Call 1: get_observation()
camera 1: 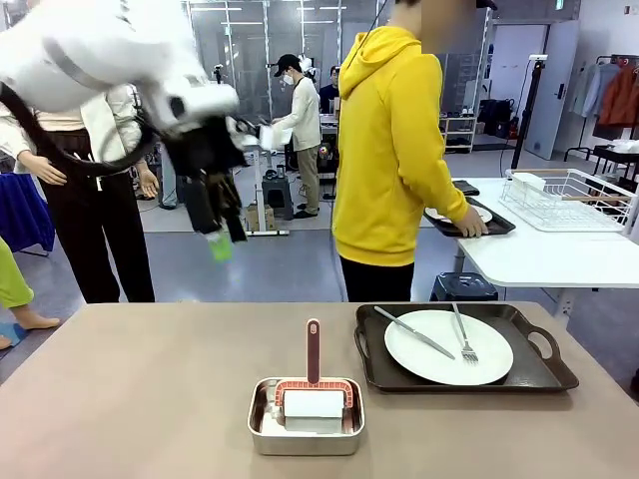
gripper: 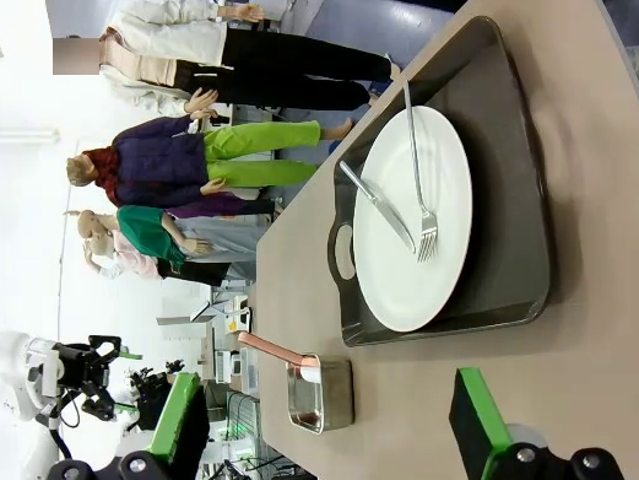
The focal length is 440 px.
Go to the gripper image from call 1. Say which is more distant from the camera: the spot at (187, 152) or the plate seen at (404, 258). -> spot at (187, 152)
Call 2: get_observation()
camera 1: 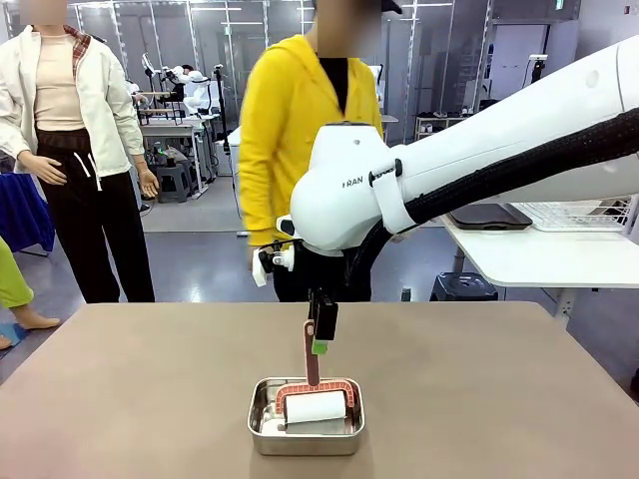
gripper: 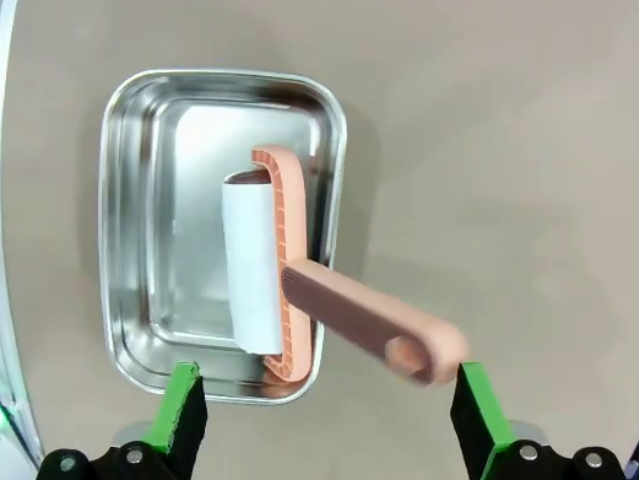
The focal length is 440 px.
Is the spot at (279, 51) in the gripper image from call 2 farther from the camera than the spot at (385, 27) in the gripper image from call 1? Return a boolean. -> False
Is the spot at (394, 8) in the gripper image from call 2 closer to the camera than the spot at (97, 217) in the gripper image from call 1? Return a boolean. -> True
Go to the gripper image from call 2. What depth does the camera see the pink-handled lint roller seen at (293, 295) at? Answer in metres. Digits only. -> 0.21
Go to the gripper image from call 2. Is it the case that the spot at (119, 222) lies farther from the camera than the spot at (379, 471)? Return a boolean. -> False
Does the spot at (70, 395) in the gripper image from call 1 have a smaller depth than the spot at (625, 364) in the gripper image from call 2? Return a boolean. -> False
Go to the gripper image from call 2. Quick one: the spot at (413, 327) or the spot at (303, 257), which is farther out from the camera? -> spot at (303, 257)
